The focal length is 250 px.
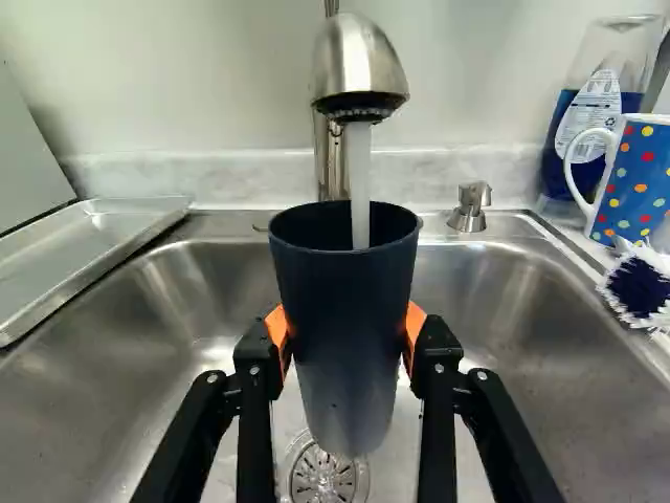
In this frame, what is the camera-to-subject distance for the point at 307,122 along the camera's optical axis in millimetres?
408

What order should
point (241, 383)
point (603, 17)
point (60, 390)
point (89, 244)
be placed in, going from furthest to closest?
1. point (89, 244)
2. point (603, 17)
3. point (60, 390)
4. point (241, 383)

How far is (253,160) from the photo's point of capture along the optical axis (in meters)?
0.430

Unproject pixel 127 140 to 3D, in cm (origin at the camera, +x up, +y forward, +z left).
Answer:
(22.1, 44.5, 39.4)

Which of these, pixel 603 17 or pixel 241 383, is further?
pixel 603 17

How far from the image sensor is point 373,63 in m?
0.115

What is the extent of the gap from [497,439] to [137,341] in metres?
0.405

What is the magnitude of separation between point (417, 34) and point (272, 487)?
480 millimetres

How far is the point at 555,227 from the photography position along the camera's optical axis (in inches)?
13.90

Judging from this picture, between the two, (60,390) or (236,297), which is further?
(236,297)

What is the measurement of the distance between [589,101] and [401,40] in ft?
0.833

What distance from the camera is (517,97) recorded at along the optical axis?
36.8 centimetres

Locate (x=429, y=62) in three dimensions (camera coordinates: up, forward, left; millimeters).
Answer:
(287, 353, -122)

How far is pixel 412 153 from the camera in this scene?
0.402m

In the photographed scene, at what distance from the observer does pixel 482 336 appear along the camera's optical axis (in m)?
0.369

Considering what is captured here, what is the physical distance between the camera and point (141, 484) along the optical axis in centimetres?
7.9

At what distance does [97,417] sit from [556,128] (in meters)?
0.685

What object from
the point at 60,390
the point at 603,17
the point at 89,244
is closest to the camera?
the point at 60,390

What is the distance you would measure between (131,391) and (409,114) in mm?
553

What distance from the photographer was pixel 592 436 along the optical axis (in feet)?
0.722

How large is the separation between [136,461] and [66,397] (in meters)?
0.126

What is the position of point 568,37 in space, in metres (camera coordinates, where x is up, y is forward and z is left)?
(0.305, 0.320, -0.304)

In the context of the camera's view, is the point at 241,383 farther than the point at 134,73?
No
